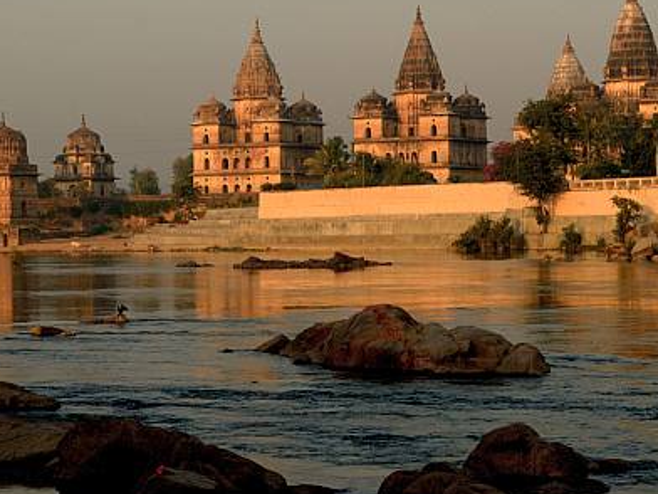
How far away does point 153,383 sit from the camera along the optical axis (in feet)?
113

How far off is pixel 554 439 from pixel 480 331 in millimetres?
9497

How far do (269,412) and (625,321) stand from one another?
69.5ft

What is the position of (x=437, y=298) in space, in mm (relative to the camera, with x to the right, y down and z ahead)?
(3897, 1843, 61241)

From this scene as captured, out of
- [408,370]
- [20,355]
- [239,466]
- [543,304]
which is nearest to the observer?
[239,466]

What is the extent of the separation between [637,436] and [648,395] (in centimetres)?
488

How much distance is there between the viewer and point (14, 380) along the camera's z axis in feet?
116

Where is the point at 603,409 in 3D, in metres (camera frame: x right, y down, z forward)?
(4.76, 2.81, 29.51)

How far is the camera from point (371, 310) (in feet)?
121

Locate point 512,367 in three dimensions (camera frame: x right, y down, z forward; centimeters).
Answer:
(373, 244, 3455)

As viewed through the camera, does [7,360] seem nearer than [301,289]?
Yes

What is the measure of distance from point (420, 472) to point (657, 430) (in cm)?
664

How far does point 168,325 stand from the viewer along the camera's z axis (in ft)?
169

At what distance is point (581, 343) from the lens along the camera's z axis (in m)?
41.8

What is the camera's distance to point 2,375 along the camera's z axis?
120 feet

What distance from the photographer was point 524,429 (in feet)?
75.2

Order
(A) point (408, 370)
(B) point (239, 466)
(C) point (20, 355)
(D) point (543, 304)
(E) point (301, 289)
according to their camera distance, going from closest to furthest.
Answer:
(B) point (239, 466) → (A) point (408, 370) → (C) point (20, 355) → (D) point (543, 304) → (E) point (301, 289)

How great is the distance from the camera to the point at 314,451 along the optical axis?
83.2ft

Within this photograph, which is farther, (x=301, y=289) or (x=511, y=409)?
(x=301, y=289)

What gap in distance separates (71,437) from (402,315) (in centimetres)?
1478

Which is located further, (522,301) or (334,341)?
(522,301)

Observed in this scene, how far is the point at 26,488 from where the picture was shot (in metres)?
22.7

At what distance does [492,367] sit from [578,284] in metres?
36.1
